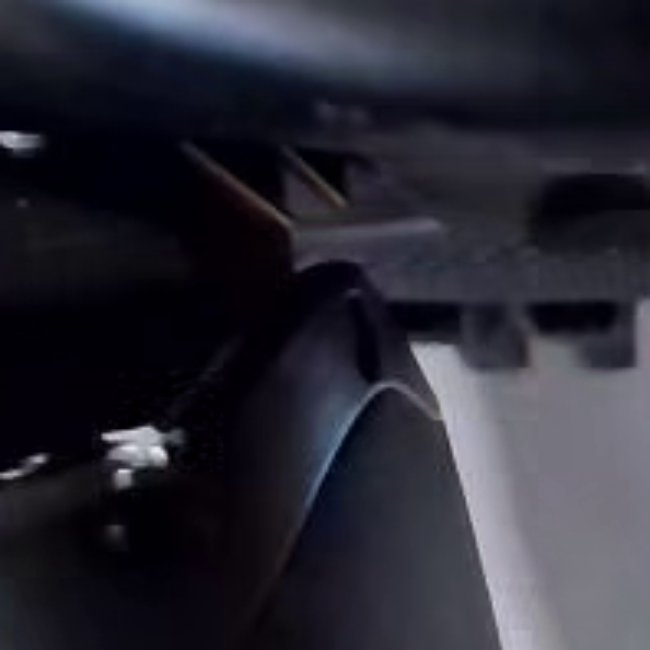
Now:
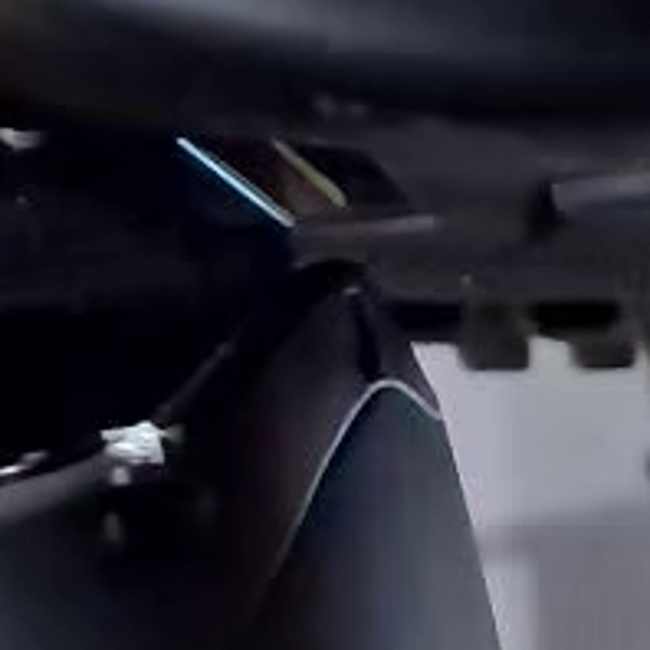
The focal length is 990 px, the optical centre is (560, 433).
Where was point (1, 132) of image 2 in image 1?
on the gripper
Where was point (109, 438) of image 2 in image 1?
on the gripper
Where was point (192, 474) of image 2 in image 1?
on the gripper
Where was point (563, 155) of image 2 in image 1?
on the gripper
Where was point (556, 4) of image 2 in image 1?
on the gripper
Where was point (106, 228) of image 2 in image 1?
on the gripper
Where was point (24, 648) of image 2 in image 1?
on the gripper
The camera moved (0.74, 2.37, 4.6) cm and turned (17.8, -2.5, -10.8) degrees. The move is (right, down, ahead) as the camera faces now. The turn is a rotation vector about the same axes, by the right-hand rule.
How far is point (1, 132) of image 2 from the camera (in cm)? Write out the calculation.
In image 1: it moves with the camera, so can't triangulate
Depth ≈ 6.4 cm
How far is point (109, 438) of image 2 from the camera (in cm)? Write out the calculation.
In image 1: it moves with the camera, so can't triangulate
Depth ≈ 5.2 cm
